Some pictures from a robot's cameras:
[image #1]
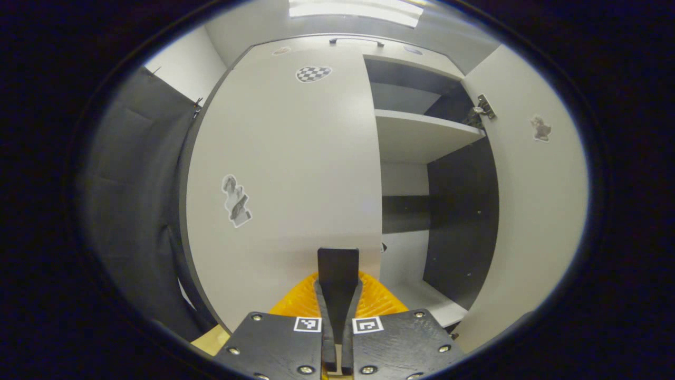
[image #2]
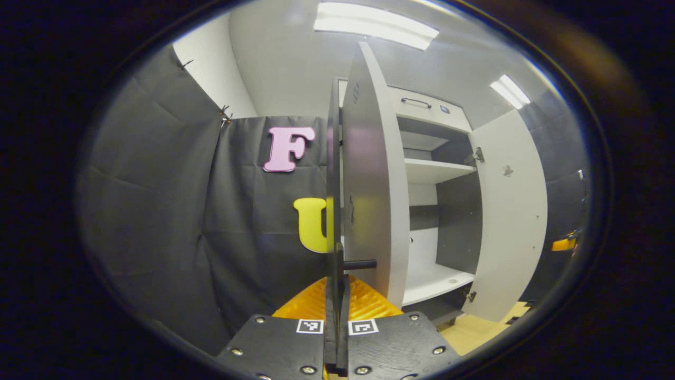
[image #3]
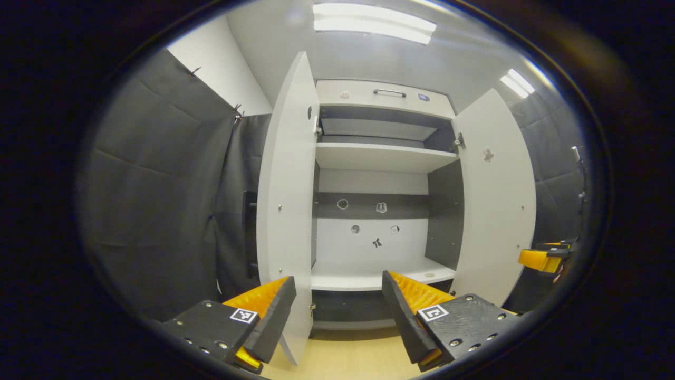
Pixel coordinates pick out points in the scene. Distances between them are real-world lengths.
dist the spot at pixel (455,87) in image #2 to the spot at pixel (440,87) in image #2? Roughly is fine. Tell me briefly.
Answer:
About 15 centimeters.
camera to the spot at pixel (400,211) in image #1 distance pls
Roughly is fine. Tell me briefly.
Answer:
41 centimeters from the camera.
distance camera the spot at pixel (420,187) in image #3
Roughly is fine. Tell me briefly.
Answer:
52 centimeters from the camera.
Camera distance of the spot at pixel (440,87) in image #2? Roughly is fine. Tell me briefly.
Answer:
74 centimeters, roughly.
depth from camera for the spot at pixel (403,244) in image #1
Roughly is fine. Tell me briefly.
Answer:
Depth: 41 centimeters.
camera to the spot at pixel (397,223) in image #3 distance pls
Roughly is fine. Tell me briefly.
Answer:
Roughly 50 centimeters.
